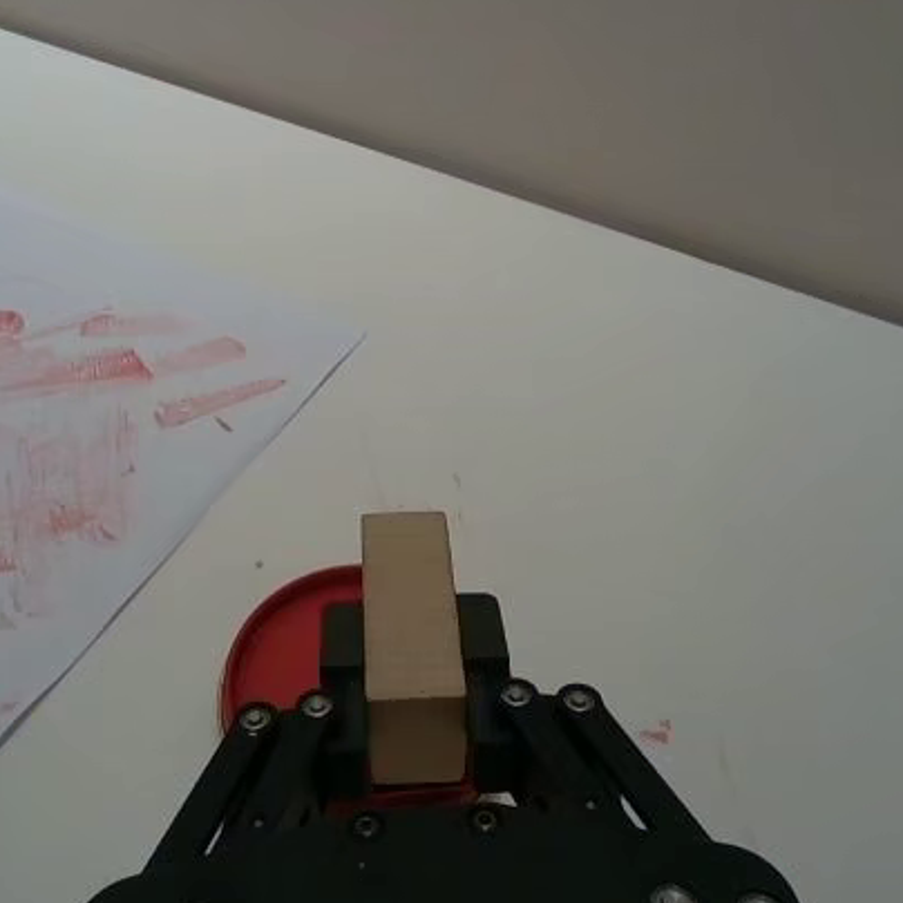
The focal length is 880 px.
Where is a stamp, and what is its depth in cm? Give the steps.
Position in the image: (412, 633)
Edge pixels: (407, 514), (419, 788)
Size in the image = √((419 - 407)² + (788 - 514)²) = 274 px
True size ≈ 4.9 cm
Depth = focal length × true size / size in the image = 880 × 4.9 / 274 = 15.7 cm
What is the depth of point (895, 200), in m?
0.35
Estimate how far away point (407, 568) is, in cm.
16.3
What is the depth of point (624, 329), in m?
0.31
